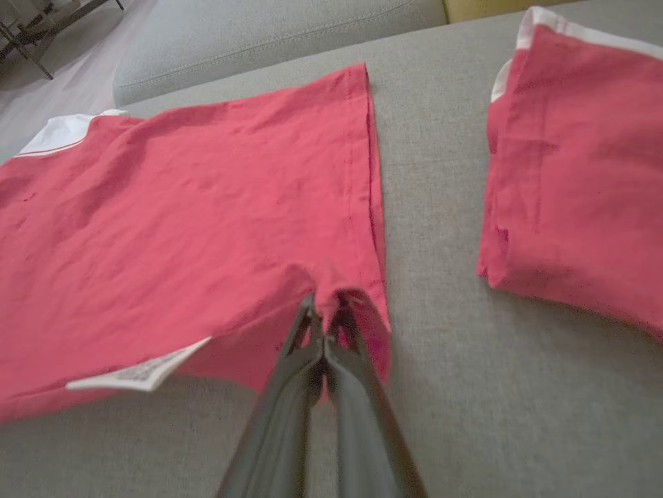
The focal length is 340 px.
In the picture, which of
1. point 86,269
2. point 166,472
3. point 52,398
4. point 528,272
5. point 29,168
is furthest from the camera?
point 29,168

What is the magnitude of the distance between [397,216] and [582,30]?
0.126m

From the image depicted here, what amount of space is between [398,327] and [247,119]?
0.723 ft

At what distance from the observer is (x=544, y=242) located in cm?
13.5

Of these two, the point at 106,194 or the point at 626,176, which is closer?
the point at 626,176

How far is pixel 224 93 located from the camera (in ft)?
1.177

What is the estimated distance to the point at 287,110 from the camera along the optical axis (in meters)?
0.285

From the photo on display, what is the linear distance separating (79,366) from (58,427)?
0.039 meters

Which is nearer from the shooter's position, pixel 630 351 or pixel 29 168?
pixel 630 351

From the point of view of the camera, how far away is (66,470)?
0.596 ft

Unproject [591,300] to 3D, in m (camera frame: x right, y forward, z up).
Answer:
(0.099, 0.130, -0.020)

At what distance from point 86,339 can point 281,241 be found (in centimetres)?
14.6

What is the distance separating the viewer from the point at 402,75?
0.962 ft

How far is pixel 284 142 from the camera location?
0.876ft

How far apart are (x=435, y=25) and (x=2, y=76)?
272.7 centimetres

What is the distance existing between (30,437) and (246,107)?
0.289 metres

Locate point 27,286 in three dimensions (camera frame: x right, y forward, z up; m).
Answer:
(-0.237, 0.252, -0.029)

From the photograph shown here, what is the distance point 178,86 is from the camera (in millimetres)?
542

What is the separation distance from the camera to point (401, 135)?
24.6 cm

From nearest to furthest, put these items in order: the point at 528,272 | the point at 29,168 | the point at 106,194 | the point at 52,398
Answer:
the point at 528,272, the point at 52,398, the point at 106,194, the point at 29,168

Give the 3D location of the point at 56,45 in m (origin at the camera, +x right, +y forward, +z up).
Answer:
(-1.655, 2.028, 1.228)

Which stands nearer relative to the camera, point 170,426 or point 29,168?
point 170,426

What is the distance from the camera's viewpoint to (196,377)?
185mm
